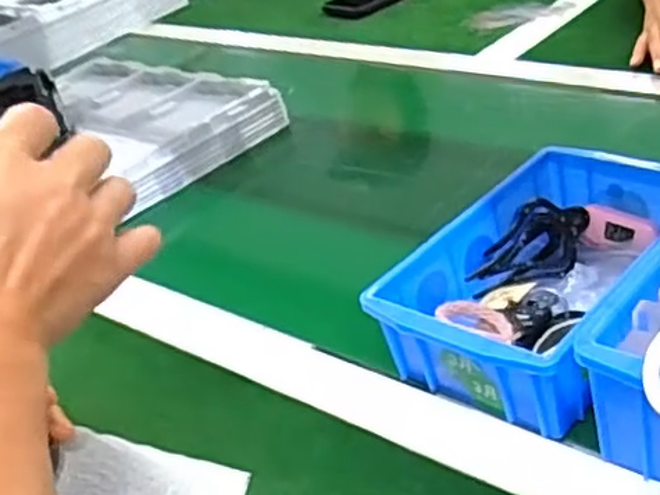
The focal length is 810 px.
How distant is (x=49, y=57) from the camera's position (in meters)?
1.202

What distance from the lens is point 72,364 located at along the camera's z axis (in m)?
0.602

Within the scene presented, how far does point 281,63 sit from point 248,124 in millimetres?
822

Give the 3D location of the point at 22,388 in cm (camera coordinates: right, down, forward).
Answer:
(-10.9, 5.3, 32.4)

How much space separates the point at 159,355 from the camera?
1.971 ft

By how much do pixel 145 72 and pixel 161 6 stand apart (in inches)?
14.70

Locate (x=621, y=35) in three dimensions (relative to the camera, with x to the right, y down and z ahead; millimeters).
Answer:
(311, -226, 847)

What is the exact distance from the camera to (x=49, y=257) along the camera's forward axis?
350mm

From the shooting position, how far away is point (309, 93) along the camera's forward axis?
164.1 cm

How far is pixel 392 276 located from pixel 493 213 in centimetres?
8.9

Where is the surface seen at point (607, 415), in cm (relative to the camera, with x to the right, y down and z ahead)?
(13.1, 7.9, 36.2)

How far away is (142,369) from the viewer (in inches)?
23.33

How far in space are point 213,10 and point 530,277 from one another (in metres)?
0.956

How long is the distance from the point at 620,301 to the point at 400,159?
4.348 feet

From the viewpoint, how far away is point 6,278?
0.341 m

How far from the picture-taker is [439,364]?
44.9 cm

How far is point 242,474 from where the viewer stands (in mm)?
459
